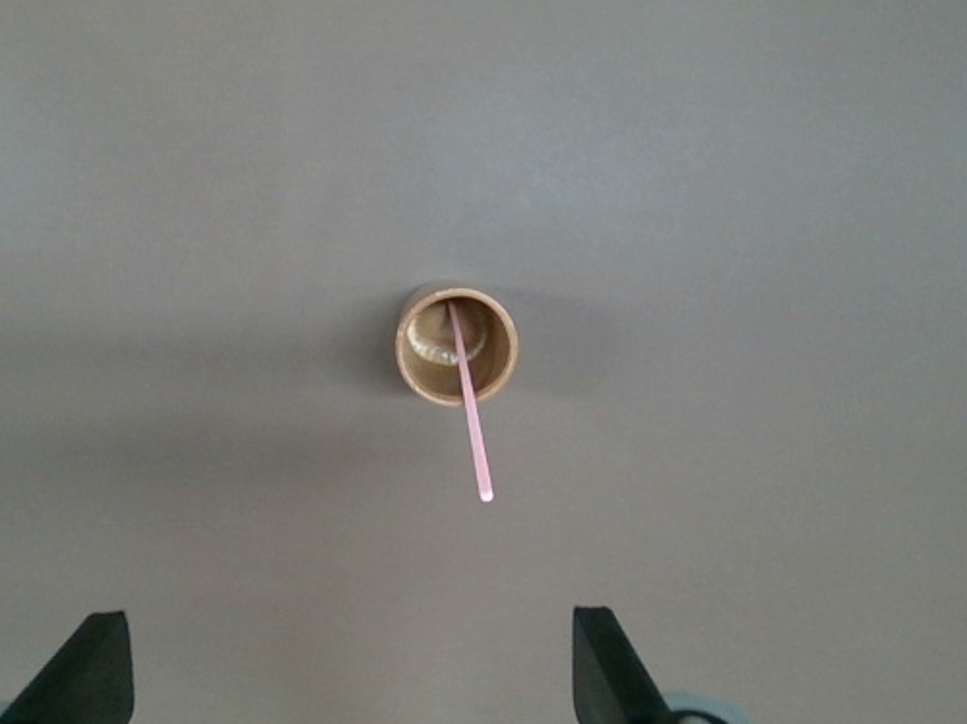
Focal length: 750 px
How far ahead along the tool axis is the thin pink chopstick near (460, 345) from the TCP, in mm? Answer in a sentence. The forward offset of the thin pink chopstick near (460, 345) from the gripper's fingertips along the tool axis is 422 millimetres.
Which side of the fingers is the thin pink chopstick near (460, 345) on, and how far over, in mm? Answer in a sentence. Lining my fingers up with the thin pink chopstick near (460, 345) takes a sideways move of 60 millimetres right.
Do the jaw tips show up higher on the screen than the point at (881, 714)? Yes.
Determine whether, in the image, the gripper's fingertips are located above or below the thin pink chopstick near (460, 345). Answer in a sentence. The gripper's fingertips appear below the thin pink chopstick near (460, 345) in the image.
